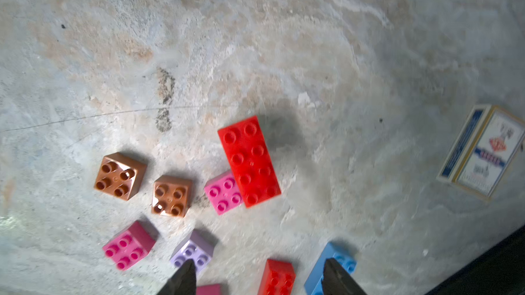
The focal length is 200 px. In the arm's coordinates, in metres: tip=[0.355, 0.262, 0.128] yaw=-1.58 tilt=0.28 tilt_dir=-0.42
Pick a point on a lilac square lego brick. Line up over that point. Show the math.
Lilac square lego brick: at (195, 249)
Spot straight below the gripper: (248, 208)
Gap right in the picture: about -0.052 m
Gap up in the picture: about -0.060 m
Picture right, in the arm's axes = (cos(yaw), sin(yaw)) = (cos(-1.58), sin(-1.58)) = (-0.009, -1.000)
Picture up, in the arm's axes = (-sin(yaw), cos(yaw)) = (1.000, -0.009)
Move = gap right * picture right + gap up * picture up = -0.052 * (-0.009, -1.000) + (-0.060) * (1.000, -0.009) = (-0.060, 0.053) m
Target = tip + move = (0.355, 0.262) + (-0.060, 0.053) = (0.295, 0.315) m
Distance to move = sqrt((-0.060)^2 + 0.053^2) = 0.080 m
Lined up before moving (within 0.02 m)? 0.080 >= 0.02, so no
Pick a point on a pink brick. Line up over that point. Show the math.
Pink brick: at (129, 247)
Spot straight below the gripper: (248, 208)
Gap right in the picture: about -0.116 m
Gap up in the picture: about -0.053 m
Picture right, in the arm's axes = (cos(yaw), sin(yaw)) = (cos(-1.58), sin(-1.58)) = (-0.009, -1.000)
Picture up, in the arm's axes = (-sin(yaw), cos(yaw)) = (1.000, -0.009)
Move = gap right * picture right + gap up * picture up = -0.116 * (-0.009, -1.000) + (-0.053) * (1.000, -0.009) = (-0.052, 0.116) m
Target = tip + move = (0.355, 0.262) + (-0.052, 0.116) = (0.303, 0.378) m
Distance to move = sqrt((-0.052)^2 + 0.116^2) = 0.127 m
Lined up before moving (within 0.02 m)? 0.127 >= 0.02, so no
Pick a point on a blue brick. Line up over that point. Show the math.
Blue brick: at (333, 251)
Spot straight below the gripper: (248, 208)
Gap right in the picture: about 0.100 m
Gap up in the picture: about -0.075 m
Picture right, in the arm's axes = (cos(yaw), sin(yaw)) = (cos(-1.58), sin(-1.58)) = (-0.009, -1.000)
Picture up, in the arm's axes = (-sin(yaw), cos(yaw)) = (1.000, -0.009)
Move = gap right * picture right + gap up * picture up = 0.100 * (-0.009, -1.000) + (-0.075) * (1.000, -0.009) = (-0.076, -0.099) m
Target = tip + move = (0.355, 0.262) + (-0.076, -0.099) = (0.279, 0.163) m
Distance to move = sqrt((-0.076)^2 + (-0.099)^2) = 0.125 m
Lined up before moving (within 0.02 m)? 0.125 >= 0.02, so no
